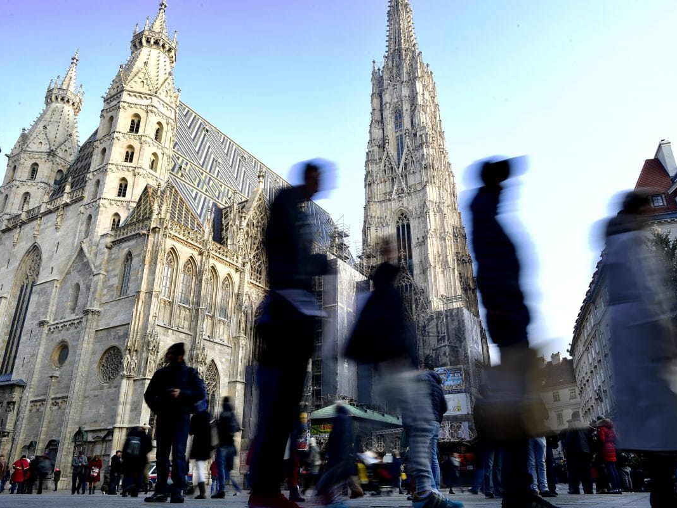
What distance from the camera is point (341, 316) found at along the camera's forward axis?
100 feet

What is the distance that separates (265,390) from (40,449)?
73.8 feet

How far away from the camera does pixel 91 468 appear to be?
1666cm

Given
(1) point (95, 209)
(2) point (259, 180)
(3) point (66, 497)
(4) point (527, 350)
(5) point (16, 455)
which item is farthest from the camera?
(2) point (259, 180)

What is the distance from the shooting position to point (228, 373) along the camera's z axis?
988 inches

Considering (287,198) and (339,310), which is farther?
(339,310)

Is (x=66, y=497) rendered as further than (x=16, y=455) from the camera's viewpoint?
No

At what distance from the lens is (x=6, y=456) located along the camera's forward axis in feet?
70.1

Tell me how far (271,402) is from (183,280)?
2226 cm

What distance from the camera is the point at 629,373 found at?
318 cm

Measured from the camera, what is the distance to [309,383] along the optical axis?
1140 inches

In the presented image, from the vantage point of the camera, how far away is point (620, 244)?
3479 millimetres

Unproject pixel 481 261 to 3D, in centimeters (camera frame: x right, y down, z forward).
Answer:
(105, 6, 362)

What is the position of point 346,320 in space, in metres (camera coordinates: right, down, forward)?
(0.53, 4.20, 31.15)

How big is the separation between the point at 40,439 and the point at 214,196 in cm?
1693

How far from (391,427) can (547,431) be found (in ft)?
89.5

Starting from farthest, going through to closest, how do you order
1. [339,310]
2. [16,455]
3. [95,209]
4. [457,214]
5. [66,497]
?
1. [457,214]
2. [339,310]
3. [95,209]
4. [16,455]
5. [66,497]

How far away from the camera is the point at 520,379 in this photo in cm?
337

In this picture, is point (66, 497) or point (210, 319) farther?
point (210, 319)

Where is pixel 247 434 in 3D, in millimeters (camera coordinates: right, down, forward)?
(-4718, 9303, 25795)

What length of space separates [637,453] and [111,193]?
26.8m

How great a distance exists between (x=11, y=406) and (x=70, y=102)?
75.8ft

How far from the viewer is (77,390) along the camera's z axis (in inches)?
838
